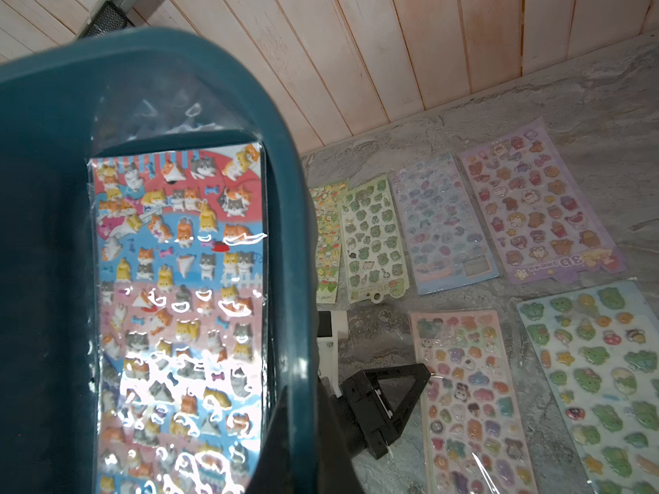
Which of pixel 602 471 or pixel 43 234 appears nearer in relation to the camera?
pixel 43 234

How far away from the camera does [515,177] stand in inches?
14.93

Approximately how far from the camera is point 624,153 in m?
0.33

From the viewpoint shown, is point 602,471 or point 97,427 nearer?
point 97,427

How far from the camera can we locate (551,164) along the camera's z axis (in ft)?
1.19

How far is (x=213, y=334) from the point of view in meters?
0.13

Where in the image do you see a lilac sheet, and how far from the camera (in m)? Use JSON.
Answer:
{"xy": [538, 208], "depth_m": 0.354}

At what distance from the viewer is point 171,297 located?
0.13m

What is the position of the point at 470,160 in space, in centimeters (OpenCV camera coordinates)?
(20.1, -11.7, 41.8)

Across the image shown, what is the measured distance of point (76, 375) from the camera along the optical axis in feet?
0.45

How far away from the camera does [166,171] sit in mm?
126

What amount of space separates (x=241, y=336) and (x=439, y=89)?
19.08 inches

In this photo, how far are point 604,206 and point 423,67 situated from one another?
28.4 centimetres

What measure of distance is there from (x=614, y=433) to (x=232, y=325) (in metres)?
0.35

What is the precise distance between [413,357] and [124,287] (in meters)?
0.33

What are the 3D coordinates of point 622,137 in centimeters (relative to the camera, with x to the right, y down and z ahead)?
(32.6, -11.5, 34.0)

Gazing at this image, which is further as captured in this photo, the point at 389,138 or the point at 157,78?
the point at 389,138

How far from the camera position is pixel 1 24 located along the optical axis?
1.408 ft
